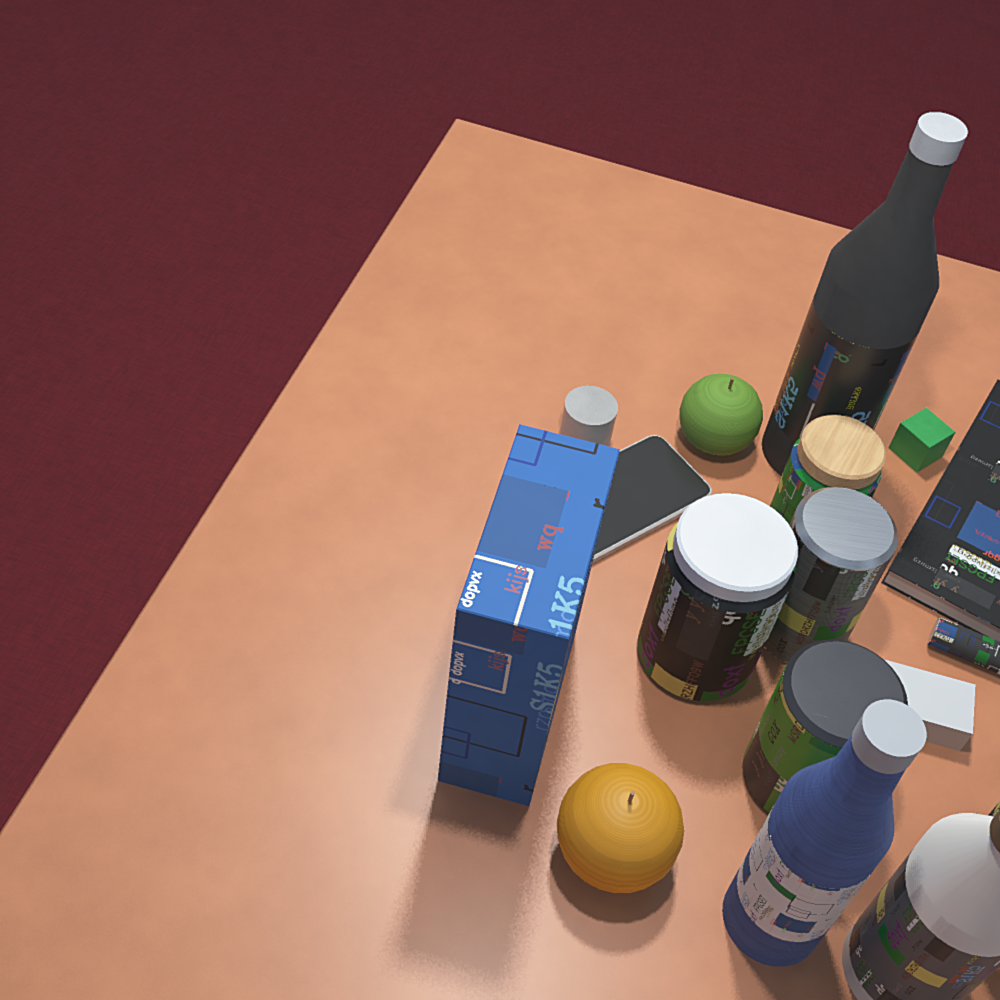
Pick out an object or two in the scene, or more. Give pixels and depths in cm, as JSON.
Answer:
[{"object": "can", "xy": [832, 567], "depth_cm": 81.6}, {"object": "cylinder", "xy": [589, 415], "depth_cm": 99.1}]

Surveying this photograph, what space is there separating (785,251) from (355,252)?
4.100ft

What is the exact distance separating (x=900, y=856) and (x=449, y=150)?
0.748 meters

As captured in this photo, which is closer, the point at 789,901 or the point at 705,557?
the point at 789,901

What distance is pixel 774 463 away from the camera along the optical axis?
1.014 metres

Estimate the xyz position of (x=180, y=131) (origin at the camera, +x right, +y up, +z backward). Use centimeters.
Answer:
(-60.1, 69.3, -247.7)

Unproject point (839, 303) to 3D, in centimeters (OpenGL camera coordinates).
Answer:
(22.7, 13.2, -88.2)

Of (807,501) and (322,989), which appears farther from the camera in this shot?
(807,501)

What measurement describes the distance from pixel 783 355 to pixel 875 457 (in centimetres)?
22.1

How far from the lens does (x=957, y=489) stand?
99.9cm

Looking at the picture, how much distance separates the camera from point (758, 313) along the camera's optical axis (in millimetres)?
1129

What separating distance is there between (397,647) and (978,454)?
48.0cm

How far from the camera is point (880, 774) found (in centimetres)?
61.9

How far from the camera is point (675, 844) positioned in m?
0.760

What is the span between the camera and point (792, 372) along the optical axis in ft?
3.147

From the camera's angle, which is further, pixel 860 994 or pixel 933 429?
pixel 933 429

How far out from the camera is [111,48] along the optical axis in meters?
2.624

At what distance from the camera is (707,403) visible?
0.983 m
